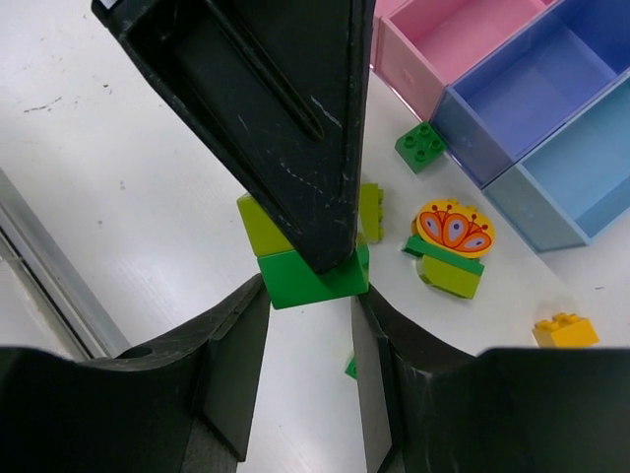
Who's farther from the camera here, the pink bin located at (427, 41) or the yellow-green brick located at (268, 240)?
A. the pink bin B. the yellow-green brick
A
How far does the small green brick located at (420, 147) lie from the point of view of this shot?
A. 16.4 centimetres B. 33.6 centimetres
B
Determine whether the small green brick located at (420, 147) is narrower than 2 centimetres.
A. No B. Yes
A
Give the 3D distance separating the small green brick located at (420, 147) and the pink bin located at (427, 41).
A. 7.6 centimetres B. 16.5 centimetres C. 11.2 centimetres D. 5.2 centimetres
C
